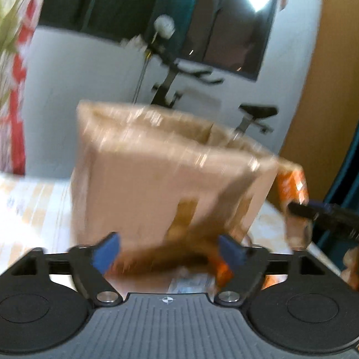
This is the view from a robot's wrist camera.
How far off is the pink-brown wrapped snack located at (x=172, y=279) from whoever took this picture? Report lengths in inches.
~11.5 in
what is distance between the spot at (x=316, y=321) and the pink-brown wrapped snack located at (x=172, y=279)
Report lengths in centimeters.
~28.1 cm
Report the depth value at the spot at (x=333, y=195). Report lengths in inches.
~31.8 in
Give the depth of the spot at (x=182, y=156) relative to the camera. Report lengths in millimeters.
~211 mm
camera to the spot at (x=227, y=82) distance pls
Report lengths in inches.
~54.3 in
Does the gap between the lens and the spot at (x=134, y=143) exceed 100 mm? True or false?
True
